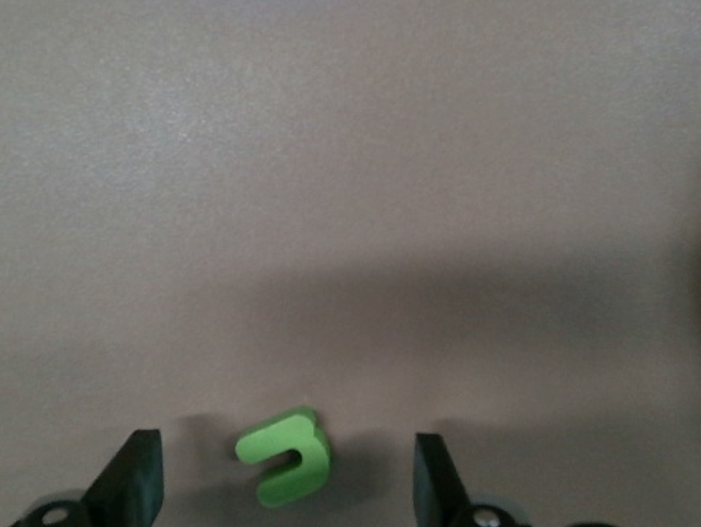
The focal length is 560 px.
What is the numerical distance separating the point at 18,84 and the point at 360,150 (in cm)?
10.4

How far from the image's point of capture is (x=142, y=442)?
0.143 m

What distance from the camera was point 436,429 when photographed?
0.170m

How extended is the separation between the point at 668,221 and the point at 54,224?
0.181 meters

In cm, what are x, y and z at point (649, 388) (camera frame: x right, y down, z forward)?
(8.8, 3.7, 16.8)

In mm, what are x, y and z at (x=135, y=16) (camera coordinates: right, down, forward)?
(-63, -72, 160)

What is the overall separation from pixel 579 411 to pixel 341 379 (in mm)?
71

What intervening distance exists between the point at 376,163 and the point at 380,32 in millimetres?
37

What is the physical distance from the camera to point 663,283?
166 millimetres

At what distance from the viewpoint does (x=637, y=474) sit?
171 mm

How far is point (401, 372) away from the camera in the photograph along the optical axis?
0.169 meters

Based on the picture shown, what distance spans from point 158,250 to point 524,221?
0.355ft

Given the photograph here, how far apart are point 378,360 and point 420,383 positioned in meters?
0.014

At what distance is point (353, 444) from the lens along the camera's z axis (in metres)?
0.171

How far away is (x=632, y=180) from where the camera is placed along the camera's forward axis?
0.163m

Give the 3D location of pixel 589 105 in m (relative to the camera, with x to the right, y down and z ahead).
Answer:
(0.068, -0.045, 0.162)

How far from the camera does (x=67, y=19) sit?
160mm

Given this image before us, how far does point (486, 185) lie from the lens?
16.4 centimetres
